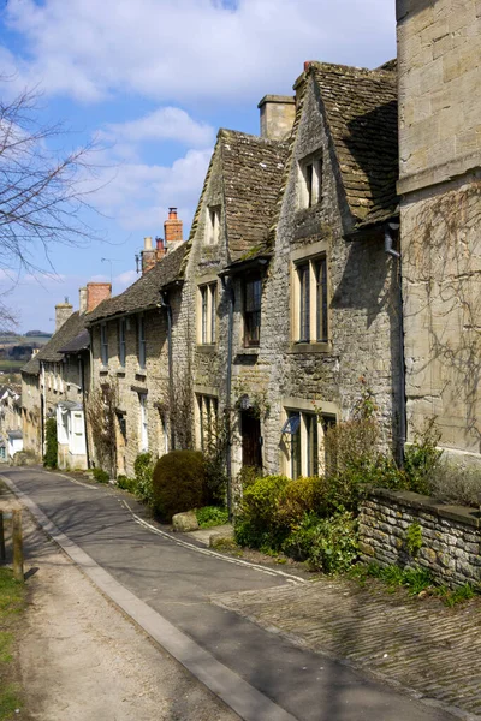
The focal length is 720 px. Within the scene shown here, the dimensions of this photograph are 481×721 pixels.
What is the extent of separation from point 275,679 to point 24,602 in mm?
4392

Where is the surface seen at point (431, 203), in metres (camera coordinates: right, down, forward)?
(2.54, -2.09, 9.66)

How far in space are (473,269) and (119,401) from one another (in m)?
19.7

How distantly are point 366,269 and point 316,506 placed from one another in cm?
387

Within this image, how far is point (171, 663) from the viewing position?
7082 millimetres

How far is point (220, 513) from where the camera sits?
1683 cm

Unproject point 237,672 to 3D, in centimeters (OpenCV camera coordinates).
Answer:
(-3, 288, 669)

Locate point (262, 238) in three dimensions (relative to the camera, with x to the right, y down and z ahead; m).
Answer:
(0.54, -2.95, 17.50)

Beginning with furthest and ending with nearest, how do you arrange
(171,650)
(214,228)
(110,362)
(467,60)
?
(110,362), (214,228), (467,60), (171,650)

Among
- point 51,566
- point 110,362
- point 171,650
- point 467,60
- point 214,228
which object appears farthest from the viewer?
point 110,362

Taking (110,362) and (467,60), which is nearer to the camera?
(467,60)

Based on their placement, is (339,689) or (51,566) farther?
(51,566)

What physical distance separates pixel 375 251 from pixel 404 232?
106 centimetres

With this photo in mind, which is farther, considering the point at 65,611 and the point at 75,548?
the point at 75,548

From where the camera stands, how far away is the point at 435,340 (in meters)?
9.60

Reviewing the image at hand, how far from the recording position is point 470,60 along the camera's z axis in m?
9.02

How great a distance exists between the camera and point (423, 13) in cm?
977

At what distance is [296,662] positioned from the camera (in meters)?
6.87

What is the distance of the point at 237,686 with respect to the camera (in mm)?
6328

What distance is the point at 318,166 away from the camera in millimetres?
13289

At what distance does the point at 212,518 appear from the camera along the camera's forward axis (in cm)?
1672

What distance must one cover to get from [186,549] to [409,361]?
20.6 ft

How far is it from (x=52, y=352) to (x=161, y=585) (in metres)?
33.8
